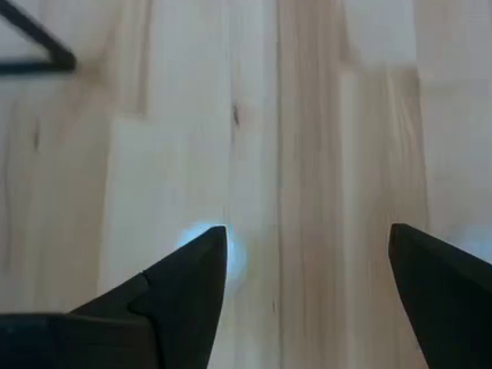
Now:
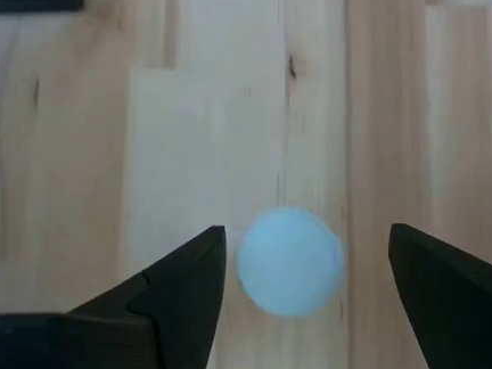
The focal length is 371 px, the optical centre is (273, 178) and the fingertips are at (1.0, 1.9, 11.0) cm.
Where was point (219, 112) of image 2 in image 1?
[179, 151]
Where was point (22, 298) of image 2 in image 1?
[20, 303]
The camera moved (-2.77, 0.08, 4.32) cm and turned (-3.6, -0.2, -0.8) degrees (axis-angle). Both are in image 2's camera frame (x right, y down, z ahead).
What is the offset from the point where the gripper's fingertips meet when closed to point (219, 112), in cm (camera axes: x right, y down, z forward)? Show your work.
In image 1: (179, 151)
Lens distortion: small
With the camera's turn undone = (179, 151) rotated by (3.6, 0.2, 0.8) degrees = (180, 126)
Shift in x = 180 - 219 = -39 px
Pixels from centre = 180 - 273 = -93 px
Depth = (focal length * move right - pixels from centre * move ahead) / shift = (371 * (-2.77) - (-93) * 4.32) / (-39) = (-1027.67 - (-401.76)) / (-39) = -625.91 / (-39) = 16.0 cm
Right of the camera = (x - centre x) * depth / focal length = (219 - 273) * 16.0 / 371 = -2.3 cm
Down from the camera = (y - centre y) * depth / focal length = (112 - 178) * 16.0 / 371 = -2.8 cm
From the fingertips = (right, down, depth) - fingertips = (-2.3, -2.8, 16.0) - (1.0, 1.9, 11.0) = (-3.3, -4.7, 5.0) cm
Is that point where the fingertips would close? no
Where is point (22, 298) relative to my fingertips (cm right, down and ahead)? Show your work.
In image 1: (20, 303)
Lens distortion: small
With the camera's turn undone = (20, 303) rotated by (3.6, 0.2, 0.8) degrees = (25, 274)
Shift in y = 274 - 298 = -24 px
Pixels from centre = 274 - 178 = 96 px
Depth = (focal length * move down - pixels from centre * move ahead) / shift = (371 * 0.08 - 96 * 4.32) / (-24) = (29.68 - 414.72) / (-24) = -385.04 / (-24) = 16.0 cm
Right of the camera ~ -11.0 cm
Down from the camera ~ 5.3 cm
From the fingertips = (right, down, depth) - fingertips = (-11.0, 5.3, 16.0) - (1.0, 1.9, 11.0) = (-12.0, 3.4, 5.0) cm
Is that point where the fingertips would close? no
